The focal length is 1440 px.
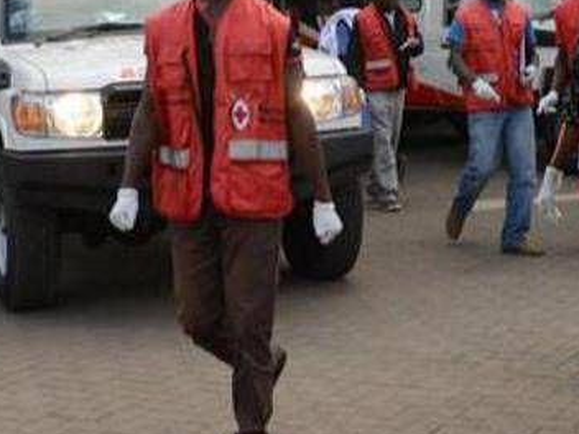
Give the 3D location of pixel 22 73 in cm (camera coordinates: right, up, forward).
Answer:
(-138, 75, 759)

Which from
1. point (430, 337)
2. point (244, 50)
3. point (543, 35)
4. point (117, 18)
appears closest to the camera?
point (244, 50)

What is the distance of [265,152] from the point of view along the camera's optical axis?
16.0 feet

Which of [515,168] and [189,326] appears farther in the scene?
[515,168]

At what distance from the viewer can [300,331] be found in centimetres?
731

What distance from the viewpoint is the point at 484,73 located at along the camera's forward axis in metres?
8.89

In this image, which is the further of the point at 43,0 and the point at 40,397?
the point at 43,0

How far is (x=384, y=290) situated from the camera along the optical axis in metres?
8.26

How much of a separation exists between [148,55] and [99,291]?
151 inches

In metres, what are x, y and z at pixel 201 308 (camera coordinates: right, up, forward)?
(-0.30, -0.31, 4.92)

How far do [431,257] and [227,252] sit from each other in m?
4.46

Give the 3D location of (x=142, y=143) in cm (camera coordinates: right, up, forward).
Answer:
(-51, 25, 504)

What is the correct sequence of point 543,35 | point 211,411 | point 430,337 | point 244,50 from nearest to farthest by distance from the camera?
point 244,50, point 211,411, point 430,337, point 543,35

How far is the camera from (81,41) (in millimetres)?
8160

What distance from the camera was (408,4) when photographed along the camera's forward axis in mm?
14376

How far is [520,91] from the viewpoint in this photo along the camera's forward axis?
8.86m

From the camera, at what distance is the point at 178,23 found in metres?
4.95

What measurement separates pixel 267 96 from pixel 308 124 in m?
0.18

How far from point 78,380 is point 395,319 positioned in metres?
1.77

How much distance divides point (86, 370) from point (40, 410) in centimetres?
65

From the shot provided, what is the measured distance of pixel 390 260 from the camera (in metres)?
9.16

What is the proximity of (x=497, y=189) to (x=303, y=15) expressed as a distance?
5544 millimetres

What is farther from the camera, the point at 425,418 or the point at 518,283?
the point at 518,283
